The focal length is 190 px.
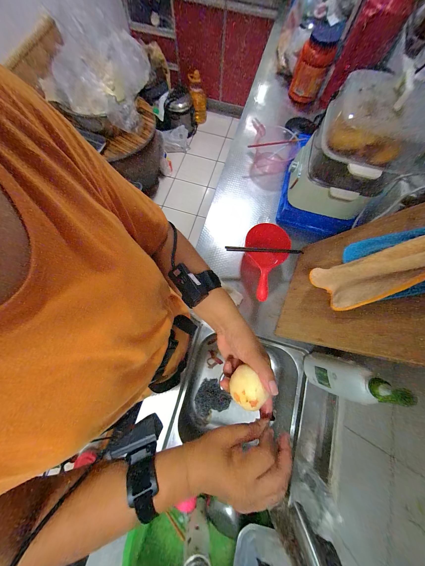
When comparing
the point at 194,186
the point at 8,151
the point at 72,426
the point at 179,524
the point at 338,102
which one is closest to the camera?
the point at 8,151

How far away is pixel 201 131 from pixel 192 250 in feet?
6.814

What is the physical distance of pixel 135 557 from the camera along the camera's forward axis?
0.501m

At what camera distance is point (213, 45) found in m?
1.217

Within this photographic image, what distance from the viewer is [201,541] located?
1.482 ft

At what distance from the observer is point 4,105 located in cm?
13.8

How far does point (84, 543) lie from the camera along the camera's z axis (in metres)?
0.223

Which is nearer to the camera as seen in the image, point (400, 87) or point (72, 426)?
point (72, 426)

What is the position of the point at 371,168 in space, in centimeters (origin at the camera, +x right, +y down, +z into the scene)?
(36.4, -26.3, 43.9)

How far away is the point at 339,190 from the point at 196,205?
1.492 m

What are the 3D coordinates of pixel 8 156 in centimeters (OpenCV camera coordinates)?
(-14.9, -9.3, 14.0)

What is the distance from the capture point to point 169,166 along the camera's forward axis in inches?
59.36

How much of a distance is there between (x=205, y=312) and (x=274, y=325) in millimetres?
362

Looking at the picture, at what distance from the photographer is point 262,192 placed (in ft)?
2.461

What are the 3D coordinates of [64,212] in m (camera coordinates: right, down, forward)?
(-0.130, -0.061, 0.168)

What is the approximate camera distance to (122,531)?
239 mm

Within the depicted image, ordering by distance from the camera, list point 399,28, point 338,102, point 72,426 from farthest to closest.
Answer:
point 399,28 → point 338,102 → point 72,426

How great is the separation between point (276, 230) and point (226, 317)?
0.409 m

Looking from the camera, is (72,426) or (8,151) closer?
(8,151)

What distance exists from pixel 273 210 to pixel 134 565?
1.106 meters

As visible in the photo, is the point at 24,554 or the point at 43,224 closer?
the point at 43,224

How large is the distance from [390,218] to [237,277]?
16.05 inches

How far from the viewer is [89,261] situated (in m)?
0.185
